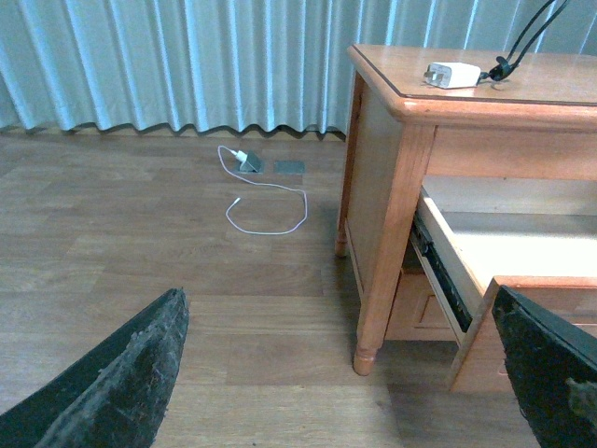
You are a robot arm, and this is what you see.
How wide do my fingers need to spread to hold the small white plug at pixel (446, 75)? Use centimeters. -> 2.6
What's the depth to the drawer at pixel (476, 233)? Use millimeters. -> 535
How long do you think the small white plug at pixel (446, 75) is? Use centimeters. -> 6.3
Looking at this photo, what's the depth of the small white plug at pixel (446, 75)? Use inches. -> 16.0
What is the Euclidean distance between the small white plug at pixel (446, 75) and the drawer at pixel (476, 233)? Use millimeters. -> 237
